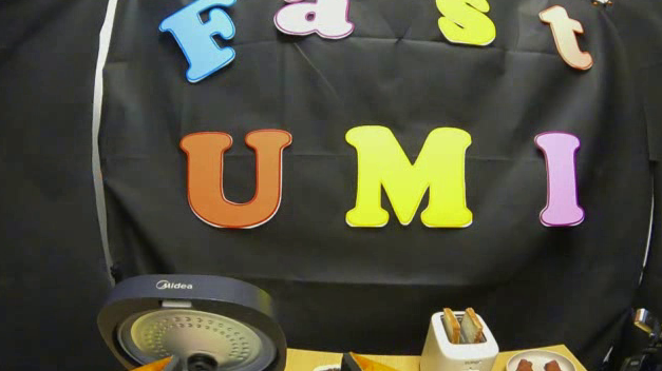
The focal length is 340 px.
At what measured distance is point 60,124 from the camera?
718 mm

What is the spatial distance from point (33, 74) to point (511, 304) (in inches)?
60.20

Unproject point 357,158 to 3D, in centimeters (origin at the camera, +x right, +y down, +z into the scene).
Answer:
(6.9, -7.9, 86.6)

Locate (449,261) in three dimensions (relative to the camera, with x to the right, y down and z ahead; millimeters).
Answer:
(319, 220, 834)

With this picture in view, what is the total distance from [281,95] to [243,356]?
29.23 inches

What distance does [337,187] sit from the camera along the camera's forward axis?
866mm

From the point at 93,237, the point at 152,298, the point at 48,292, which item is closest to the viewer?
the point at 152,298

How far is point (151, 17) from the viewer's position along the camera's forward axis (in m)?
0.877

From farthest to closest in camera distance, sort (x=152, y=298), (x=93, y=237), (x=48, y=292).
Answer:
1. (x=93, y=237)
2. (x=48, y=292)
3. (x=152, y=298)

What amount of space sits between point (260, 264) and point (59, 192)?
626 mm

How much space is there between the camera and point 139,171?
87.1cm

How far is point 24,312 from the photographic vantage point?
55.2cm

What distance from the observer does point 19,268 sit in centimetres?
56.7

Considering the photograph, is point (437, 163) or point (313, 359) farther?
point (437, 163)

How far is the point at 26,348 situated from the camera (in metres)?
0.523

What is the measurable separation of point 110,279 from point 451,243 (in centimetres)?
102.8

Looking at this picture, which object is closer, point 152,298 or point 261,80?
point 152,298

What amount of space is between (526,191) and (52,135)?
1.311m

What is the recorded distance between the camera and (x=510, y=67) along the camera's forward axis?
2.670 feet

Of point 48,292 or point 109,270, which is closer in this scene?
point 48,292

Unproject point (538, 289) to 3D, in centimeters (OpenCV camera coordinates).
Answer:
(61.1, 30.9, 78.9)

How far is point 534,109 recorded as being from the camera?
814 mm

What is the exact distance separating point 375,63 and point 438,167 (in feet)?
1.153
